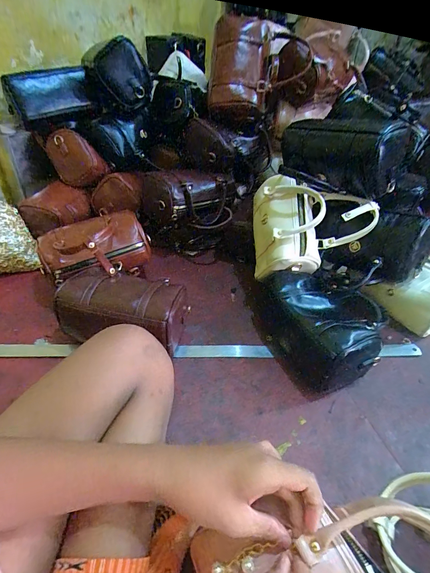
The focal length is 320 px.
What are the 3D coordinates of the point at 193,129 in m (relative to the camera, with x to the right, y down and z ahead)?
(-0.059, -0.435, 0.883)

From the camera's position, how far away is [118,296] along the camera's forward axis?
57.5 cm

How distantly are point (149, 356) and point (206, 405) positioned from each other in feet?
0.65

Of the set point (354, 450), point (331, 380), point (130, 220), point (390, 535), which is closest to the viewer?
point (390, 535)

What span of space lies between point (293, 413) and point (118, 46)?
0.90m

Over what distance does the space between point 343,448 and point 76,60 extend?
1.28 meters

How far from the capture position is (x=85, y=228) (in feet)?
2.32

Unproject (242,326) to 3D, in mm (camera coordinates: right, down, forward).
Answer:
(63, 91, 718)

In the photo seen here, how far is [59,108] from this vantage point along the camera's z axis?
2.884 feet

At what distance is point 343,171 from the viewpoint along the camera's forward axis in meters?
0.64

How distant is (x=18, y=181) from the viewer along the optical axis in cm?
106.4

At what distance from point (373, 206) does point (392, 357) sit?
1.025 feet

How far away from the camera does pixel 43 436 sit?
0.31 m

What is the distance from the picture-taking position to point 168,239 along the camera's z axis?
2.921 ft

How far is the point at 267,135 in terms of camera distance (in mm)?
933

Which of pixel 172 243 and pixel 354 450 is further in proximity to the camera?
pixel 172 243

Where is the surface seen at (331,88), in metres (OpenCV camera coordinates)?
(0.327, -0.554, 0.890)

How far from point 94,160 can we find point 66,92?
175 millimetres

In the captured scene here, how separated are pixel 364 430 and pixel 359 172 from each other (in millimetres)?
483

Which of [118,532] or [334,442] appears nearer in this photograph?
[118,532]

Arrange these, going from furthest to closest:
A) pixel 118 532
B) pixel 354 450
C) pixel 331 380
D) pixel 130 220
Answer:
pixel 130 220, pixel 331 380, pixel 354 450, pixel 118 532

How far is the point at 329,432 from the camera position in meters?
0.53
